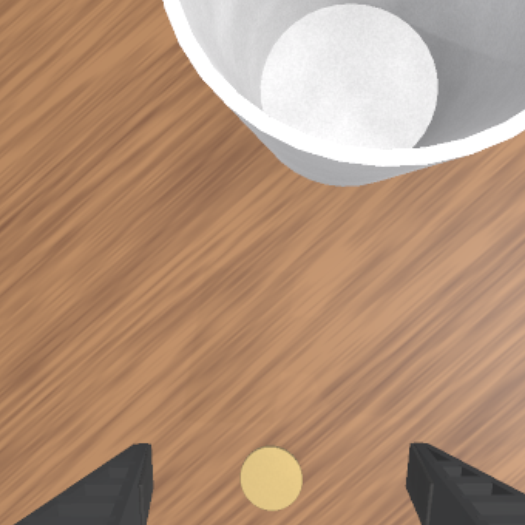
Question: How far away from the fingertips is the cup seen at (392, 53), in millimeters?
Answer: approx. 129 millimeters

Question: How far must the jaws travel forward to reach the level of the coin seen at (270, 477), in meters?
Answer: approx. 0.014 meters

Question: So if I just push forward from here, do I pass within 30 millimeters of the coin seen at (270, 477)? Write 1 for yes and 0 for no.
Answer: 1

